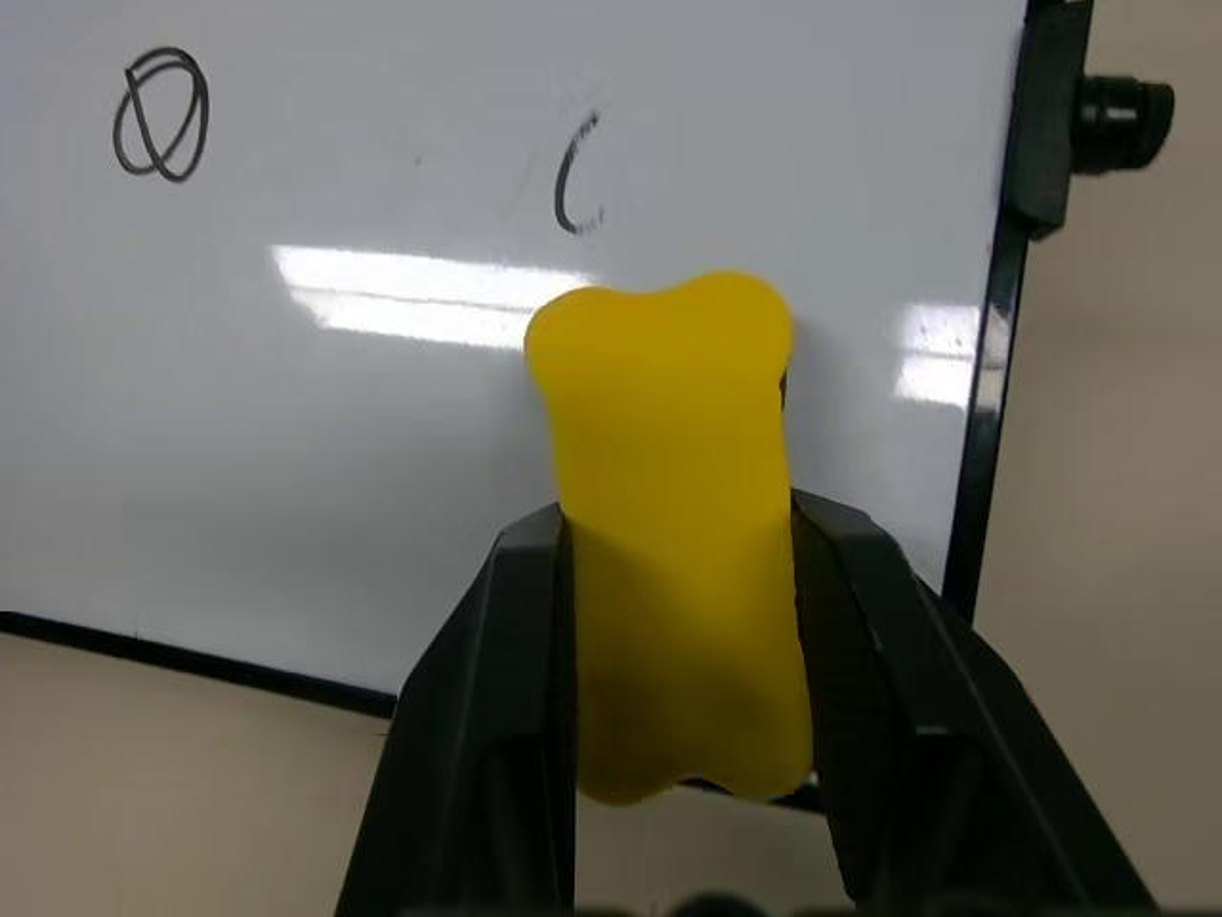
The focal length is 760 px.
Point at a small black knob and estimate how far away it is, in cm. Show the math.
Pixel: (1127, 100)
Edge pixels: (1074, 124), (1169, 129)
Size in pixels = sqrt((1169 - 1074)**2 + (129 - 124)**2) = 95 px
Real size ~ 1.3 cm
Distance from the camera = focal length * real size / size in pixels = 760 * 1.3 / 95 = 10.4 cm
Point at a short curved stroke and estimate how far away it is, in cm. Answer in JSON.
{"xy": [562, 184], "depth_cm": 12.0}
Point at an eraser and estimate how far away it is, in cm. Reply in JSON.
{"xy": [673, 554], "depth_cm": 9.1}
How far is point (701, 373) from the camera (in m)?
0.093
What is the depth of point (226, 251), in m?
0.130
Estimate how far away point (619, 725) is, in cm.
9.0
